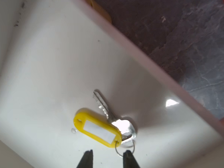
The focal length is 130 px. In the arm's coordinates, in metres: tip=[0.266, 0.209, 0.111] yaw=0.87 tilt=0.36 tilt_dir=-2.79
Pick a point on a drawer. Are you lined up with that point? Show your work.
Drawer: pixel (38, 58)
Going straight down, the gripper lands at: (114, 137)
Offset right in the picture ≈ -0.069 m
Offset up in the picture ≈ 0.066 m
Picture right, in the arm's axes = (cos(yaw), sin(yaw)) = (cos(0.87), sin(0.87)) = (0.645, 0.764)
Picture up, in the arm's axes = (-sin(yaw), cos(yaw)) = (-0.764, 0.645)
Move = offset right · picture right + offset up · picture up = -0.069 · (0.645, 0.764) + 0.066 · (-0.764, 0.645) = (-0.095, -0.010) m
Target = tip + move = (0.266, 0.209) + (-0.095, -0.010) = (0.171, 0.199) m
Distance to move = √((-0.095)² + (-0.010)²) = 0.096 m
Lined up (within 0.02 m)? 0.096 ≥ 0.02, so no
